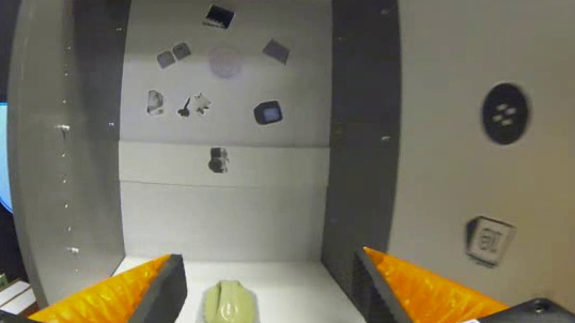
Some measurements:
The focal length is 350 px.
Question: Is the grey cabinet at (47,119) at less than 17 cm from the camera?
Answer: Nope.

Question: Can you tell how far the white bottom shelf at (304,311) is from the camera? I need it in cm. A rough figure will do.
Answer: Roughly 43 cm.

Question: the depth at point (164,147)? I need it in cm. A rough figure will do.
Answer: Roughly 53 cm.

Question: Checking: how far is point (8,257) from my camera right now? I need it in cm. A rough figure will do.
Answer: Roughly 58 cm.

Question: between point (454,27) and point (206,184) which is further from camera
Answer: Point (206,184).

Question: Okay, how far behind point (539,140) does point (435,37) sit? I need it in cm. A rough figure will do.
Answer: Roughly 9 cm.

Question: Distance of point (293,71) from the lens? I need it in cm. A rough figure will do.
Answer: Roughly 55 cm.

